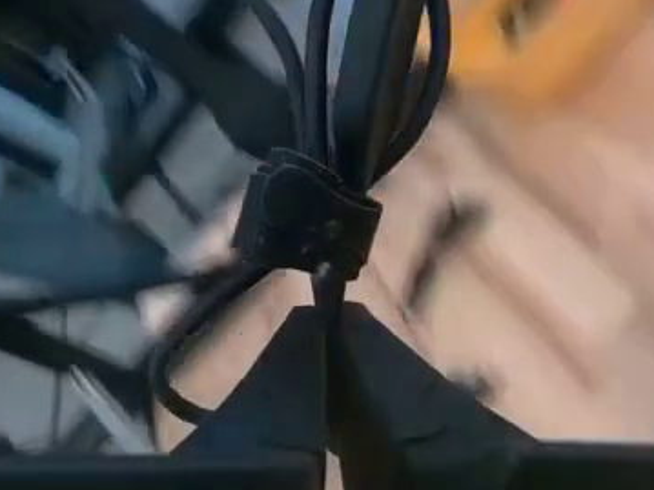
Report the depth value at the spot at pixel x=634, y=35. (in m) The depth is 0.484 m.
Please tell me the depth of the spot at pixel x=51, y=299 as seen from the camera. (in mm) It's roughly 620 mm from the lens.
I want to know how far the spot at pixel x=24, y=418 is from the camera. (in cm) About 301.4 cm.
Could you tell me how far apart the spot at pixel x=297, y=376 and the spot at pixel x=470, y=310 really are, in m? About 0.410 m.
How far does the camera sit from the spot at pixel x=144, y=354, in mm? I'd estimate 754 mm.
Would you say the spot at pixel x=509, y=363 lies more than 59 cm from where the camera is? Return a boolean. False
